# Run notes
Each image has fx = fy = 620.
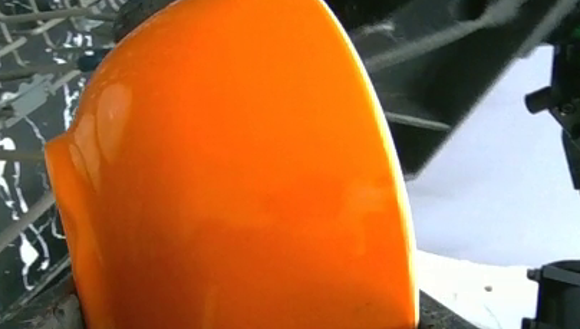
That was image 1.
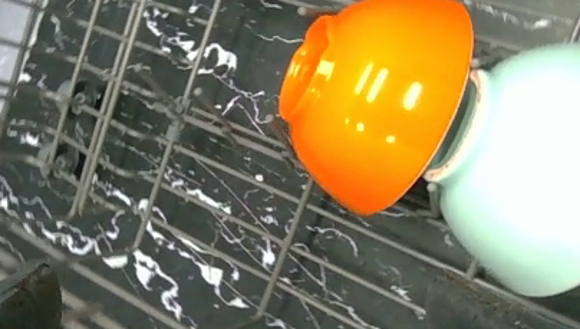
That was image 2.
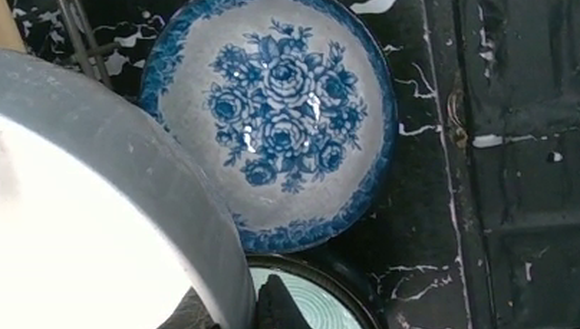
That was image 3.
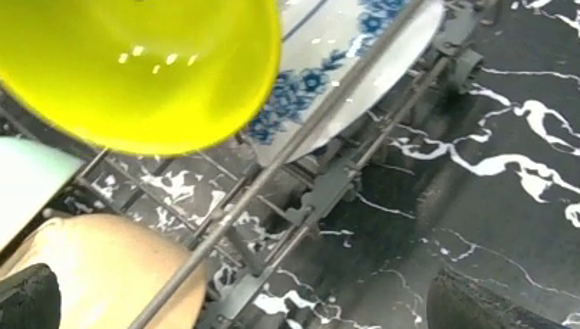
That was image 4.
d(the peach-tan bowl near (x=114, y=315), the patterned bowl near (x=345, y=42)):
6 inches
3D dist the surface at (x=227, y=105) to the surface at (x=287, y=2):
3 inches
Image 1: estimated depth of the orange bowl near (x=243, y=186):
4 inches
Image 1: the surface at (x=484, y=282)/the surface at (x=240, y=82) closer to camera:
The surface at (x=240, y=82)
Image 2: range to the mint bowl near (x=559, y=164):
10 inches
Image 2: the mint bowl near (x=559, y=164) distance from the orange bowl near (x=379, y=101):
3 inches
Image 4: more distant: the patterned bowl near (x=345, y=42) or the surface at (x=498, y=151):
The surface at (x=498, y=151)
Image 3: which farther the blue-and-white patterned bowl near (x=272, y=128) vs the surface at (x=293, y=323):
The blue-and-white patterned bowl near (x=272, y=128)
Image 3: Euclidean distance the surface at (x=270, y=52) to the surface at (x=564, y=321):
8 inches
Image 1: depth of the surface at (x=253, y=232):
4 inches
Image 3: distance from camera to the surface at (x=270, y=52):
12 inches
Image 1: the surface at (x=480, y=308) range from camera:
19 inches
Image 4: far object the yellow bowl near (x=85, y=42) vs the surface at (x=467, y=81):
The surface at (x=467, y=81)
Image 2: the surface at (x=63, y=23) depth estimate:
21 inches
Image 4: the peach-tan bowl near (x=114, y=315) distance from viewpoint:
9 inches
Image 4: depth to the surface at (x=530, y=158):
15 inches
